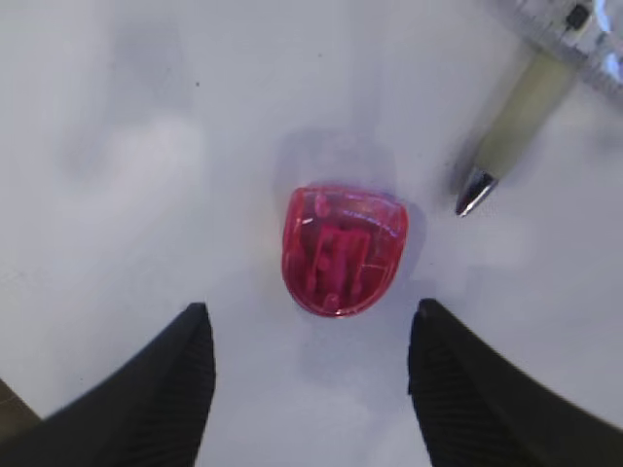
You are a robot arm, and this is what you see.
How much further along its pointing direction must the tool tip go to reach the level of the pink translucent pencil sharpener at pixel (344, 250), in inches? 1.1 in
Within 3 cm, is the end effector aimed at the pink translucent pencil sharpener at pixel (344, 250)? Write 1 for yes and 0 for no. 1
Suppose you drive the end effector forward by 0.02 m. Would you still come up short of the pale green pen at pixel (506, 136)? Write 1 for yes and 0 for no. 1
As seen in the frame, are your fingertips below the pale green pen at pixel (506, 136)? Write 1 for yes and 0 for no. 1
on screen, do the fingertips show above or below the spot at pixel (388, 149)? Below
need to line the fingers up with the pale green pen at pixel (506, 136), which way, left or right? Right
